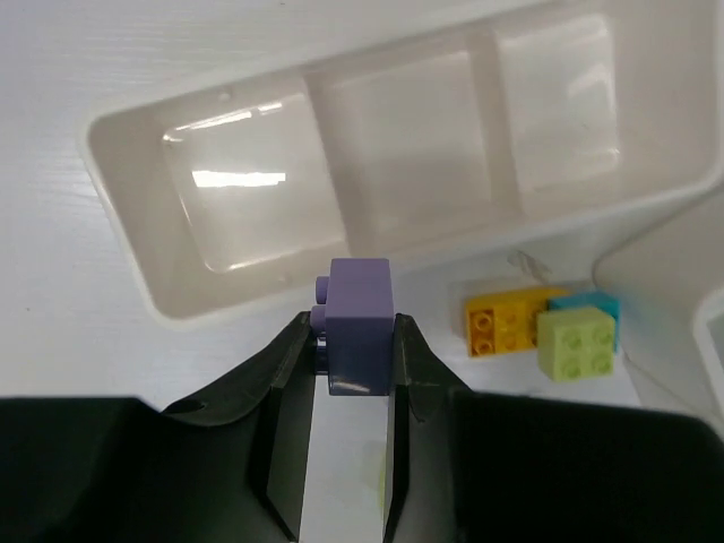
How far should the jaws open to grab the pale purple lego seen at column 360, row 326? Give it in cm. about 2.5 cm
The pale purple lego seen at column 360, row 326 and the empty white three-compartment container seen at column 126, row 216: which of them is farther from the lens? the empty white three-compartment container
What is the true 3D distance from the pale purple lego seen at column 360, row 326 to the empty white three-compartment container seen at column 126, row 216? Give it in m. about 0.119 m
